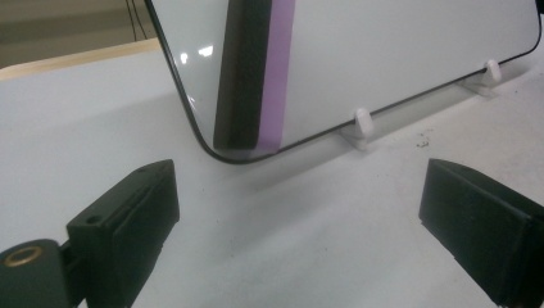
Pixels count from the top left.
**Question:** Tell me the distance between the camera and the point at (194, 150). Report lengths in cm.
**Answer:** 23.6

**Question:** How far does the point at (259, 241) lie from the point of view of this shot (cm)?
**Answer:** 17.8

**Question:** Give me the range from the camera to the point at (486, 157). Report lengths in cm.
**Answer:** 22.8

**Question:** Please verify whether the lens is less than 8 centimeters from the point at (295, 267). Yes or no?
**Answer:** No.

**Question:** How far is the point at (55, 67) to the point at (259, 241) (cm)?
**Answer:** 39.6

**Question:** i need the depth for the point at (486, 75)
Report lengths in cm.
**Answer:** 27.7

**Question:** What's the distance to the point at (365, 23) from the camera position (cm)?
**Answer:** 22.3

